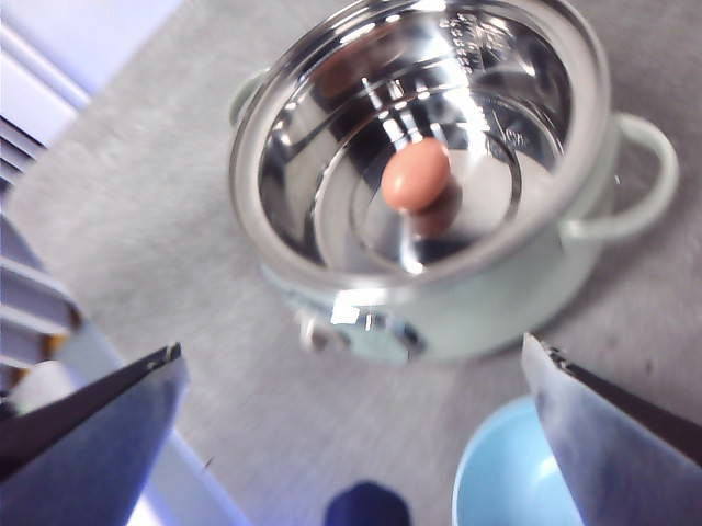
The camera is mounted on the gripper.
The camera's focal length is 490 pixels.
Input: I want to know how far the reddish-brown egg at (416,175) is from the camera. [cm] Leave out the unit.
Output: 34.0
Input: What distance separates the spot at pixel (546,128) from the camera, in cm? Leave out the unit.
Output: 33.5
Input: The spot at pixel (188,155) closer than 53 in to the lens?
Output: yes
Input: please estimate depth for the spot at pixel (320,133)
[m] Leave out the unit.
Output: 0.382
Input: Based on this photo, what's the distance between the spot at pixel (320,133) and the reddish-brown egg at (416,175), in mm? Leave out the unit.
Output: 91
